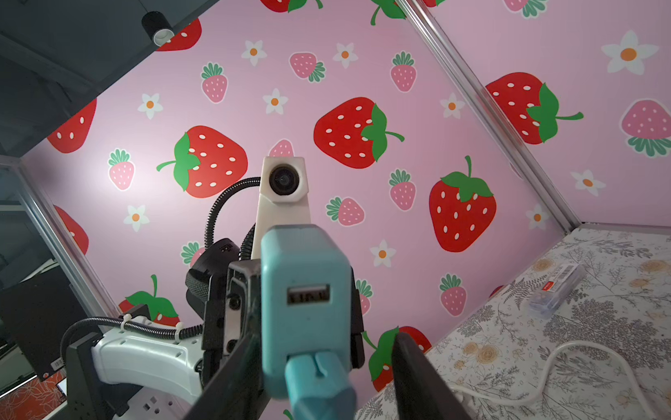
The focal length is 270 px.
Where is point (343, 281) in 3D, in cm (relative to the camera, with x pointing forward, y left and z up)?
(8.3, -0.2, -2.0)

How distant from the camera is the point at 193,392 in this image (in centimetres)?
29.1

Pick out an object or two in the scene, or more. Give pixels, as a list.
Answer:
- teal cable plug [319,378]

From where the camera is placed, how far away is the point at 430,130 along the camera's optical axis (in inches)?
27.52

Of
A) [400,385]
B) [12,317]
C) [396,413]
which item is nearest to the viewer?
[400,385]

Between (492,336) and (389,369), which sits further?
(389,369)

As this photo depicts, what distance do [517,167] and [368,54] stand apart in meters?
0.461

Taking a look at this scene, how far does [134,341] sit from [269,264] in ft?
1.173

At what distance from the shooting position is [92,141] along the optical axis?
66.1cm

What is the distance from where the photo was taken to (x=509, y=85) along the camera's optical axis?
60.6cm

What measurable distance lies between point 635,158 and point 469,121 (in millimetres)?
305

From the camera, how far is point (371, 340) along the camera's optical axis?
0.698 meters

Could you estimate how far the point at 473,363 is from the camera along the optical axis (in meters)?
0.525

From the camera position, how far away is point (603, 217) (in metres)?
0.617

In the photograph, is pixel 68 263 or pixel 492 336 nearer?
pixel 492 336

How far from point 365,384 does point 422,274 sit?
0.286m

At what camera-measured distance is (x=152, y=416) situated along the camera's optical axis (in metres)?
0.367

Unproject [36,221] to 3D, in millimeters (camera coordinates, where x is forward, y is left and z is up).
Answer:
(641, 723, -24)
